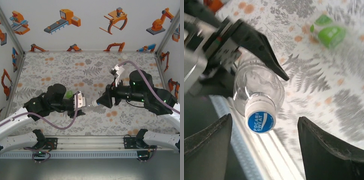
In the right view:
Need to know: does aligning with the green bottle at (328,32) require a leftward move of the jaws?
no
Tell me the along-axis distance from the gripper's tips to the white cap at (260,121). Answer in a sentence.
That'd be 0.9 cm.
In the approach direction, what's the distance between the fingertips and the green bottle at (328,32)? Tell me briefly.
About 33.7 cm along the axis.
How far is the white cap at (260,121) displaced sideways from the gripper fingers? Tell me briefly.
Approximately 0.4 cm left.
